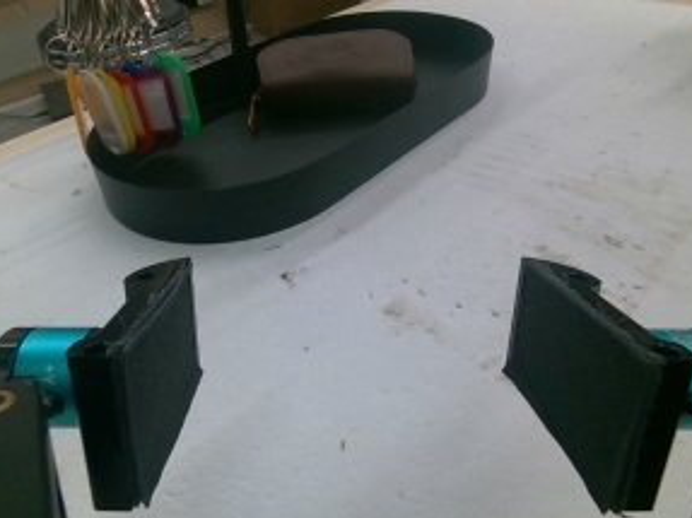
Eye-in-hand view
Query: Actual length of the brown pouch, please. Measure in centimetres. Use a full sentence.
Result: Taking its longest dimension, the brown pouch measures about 10 centimeters.
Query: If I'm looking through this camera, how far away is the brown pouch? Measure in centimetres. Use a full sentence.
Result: The brown pouch lies at roughly 34 centimeters from the camera.
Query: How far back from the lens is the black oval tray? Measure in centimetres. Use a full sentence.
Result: The image puts the black oval tray at a depth of 31 centimeters.
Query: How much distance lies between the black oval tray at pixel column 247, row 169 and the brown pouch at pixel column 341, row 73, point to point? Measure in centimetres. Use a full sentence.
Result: As the crow flies, the black oval tray at pixel column 247, row 169 to the brown pouch at pixel column 341, row 73 is 9 centimeters.
